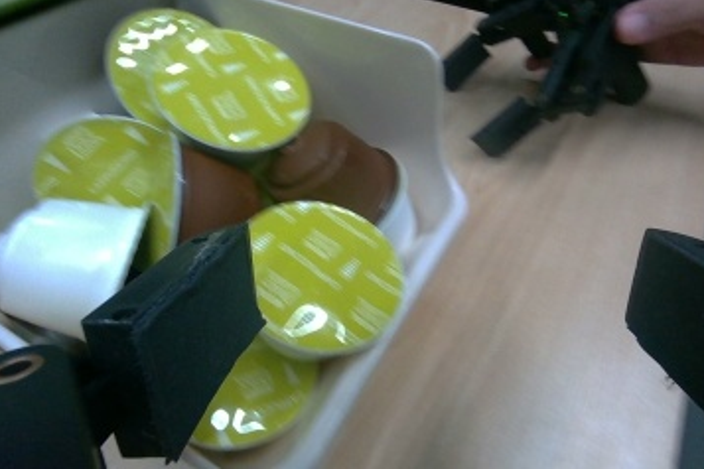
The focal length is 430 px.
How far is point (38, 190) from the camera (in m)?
0.15
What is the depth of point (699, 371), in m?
0.07
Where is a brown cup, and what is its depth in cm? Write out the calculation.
Pixel: (328, 168)
Edges: (273, 155), (397, 180)
Size in pixels = √((397 - 273)² + (180 - 155)²) = 126 px
Physical size ≈ 4.9 cm
Distance from the camera = focal length · physical size / size in pixels = 430 · 4.9 / 126 = 16.7 cm
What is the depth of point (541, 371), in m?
0.19
